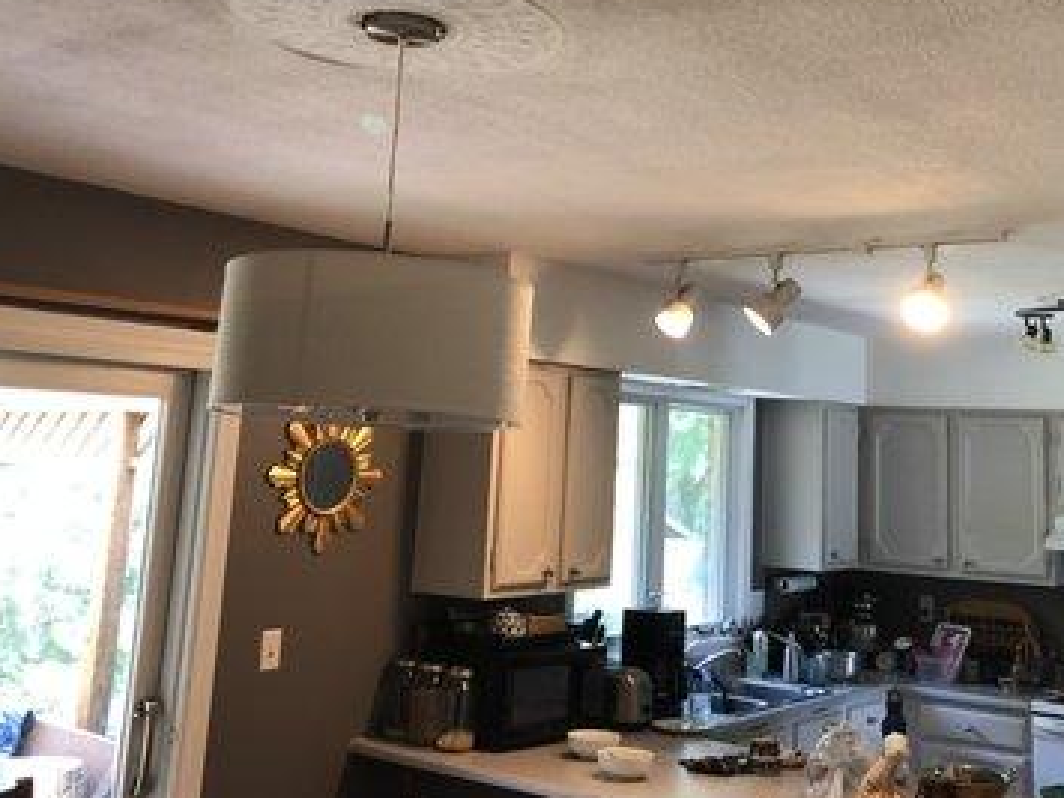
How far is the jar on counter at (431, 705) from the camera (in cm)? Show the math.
Endpoints: (432, 663), (423, 747)
Physical span ≈ 27.4 cm
Span in pixels = √((432 − 423)² + (747 − 663)²) = 84 px
Focal length ≈ 1250 px
Distance = focal length × physical span ÷ span in pixels = 1250 × 27.4 ÷ 84 = 407.7 cm
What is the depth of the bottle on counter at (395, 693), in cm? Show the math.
Endpoints: (399, 656), (390, 740)
Physical span ≈ 28.1 cm
Span in pixels = √((399 − 390)² + (740 − 656)²) = 84 px
Distance = focal length × physical span ÷ span in pixels = 1250 × 28.1 ÷ 84 = 418.2 cm
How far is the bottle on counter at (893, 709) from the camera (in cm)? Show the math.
Endpoints: (888, 688), (895, 734)
Physical span ≈ 14.8 cm
Span in pixels = √((895 − 888)² + (734 − 688)²) = 47 px
Distance = focal length × physical span ÷ span in pixels = 1250 × 14.8 ÷ 47 = 393.6 cm
